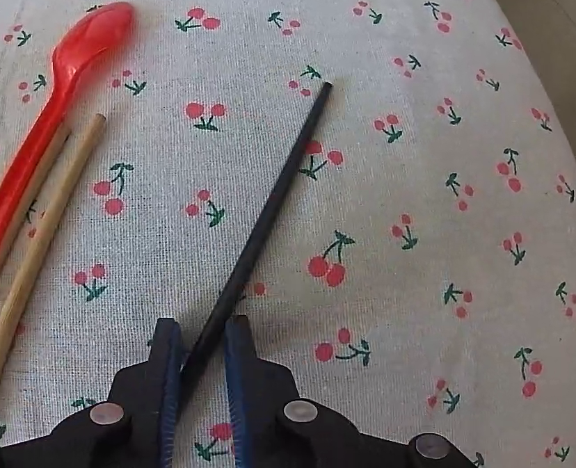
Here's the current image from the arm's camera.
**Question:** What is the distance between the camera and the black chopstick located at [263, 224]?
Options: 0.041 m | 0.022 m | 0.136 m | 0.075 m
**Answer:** 0.136 m

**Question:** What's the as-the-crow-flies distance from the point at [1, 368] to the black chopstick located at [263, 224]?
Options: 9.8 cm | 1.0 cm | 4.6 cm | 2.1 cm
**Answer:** 9.8 cm

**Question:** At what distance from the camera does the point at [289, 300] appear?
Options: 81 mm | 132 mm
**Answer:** 132 mm

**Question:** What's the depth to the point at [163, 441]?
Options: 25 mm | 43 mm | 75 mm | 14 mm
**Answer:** 75 mm

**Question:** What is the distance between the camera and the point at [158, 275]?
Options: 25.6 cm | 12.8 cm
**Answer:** 12.8 cm

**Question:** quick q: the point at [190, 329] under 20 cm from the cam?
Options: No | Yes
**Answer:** Yes

